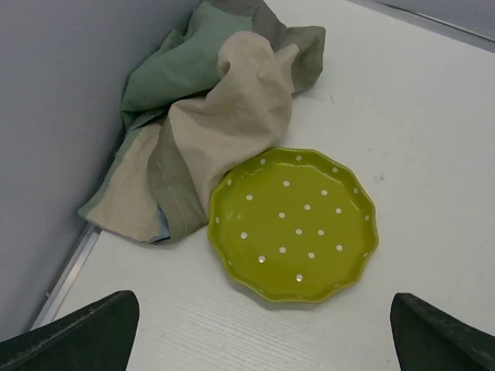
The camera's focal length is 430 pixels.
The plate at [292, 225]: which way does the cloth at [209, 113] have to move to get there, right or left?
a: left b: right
b
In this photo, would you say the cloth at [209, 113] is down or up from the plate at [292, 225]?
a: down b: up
b
